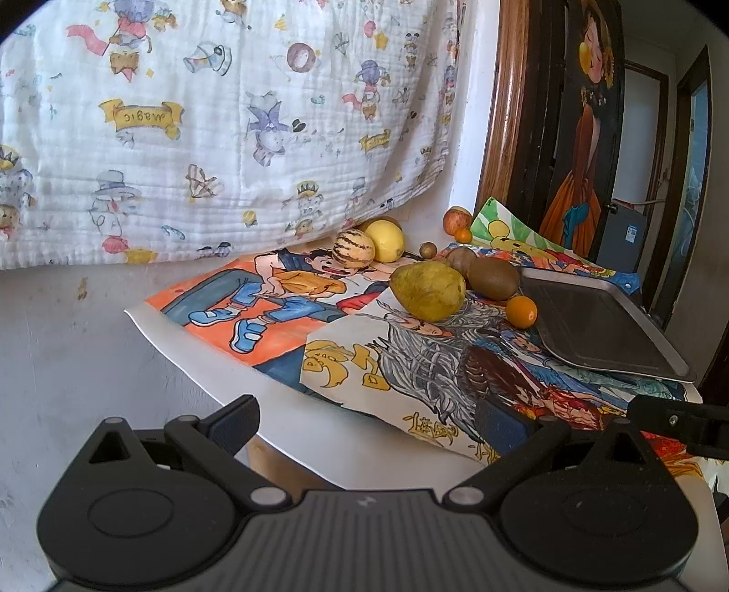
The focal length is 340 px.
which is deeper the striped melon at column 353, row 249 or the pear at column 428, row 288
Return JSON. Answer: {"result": "striped melon"}
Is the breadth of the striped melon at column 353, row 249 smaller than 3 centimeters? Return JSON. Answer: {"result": false}
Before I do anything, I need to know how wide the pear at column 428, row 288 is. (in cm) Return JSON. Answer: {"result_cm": 6.3}
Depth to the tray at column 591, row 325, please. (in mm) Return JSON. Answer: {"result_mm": 351}
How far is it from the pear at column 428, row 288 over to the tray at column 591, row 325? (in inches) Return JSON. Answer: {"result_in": 9.2}
